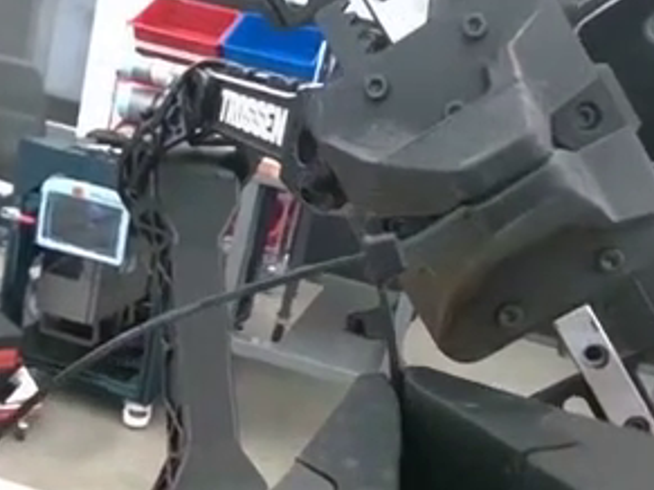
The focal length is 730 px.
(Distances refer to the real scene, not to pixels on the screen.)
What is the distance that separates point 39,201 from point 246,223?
0.67 m

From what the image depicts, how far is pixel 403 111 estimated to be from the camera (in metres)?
0.17

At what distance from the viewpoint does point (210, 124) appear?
433mm

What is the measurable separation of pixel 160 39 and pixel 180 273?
3.35 m

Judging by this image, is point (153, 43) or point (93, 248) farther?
point (153, 43)

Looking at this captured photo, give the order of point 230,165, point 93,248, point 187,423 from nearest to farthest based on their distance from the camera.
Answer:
point 187,423 → point 230,165 → point 93,248

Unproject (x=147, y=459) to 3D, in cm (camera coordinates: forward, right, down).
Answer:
(224.4, -56.2, 67.1)

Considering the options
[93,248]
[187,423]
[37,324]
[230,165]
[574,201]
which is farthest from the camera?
[37,324]

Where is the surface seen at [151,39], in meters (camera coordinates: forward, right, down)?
(3.608, -0.864, -1.010)

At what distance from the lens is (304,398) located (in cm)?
288.7

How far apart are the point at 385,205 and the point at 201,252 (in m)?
0.35

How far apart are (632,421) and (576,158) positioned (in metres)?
0.07

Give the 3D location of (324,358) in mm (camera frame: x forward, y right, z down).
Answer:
(2513, -8, 395)

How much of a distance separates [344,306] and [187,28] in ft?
5.41

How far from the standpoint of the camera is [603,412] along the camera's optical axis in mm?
184

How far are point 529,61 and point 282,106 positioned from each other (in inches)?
8.83

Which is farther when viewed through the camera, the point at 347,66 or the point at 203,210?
the point at 203,210

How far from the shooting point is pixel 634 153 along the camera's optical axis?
16.2 cm

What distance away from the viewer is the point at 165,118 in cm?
47.7

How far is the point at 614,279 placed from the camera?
164 millimetres

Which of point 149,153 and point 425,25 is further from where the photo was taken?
point 149,153

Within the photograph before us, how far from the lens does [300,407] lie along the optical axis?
9.153 ft

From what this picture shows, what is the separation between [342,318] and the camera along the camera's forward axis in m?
3.01
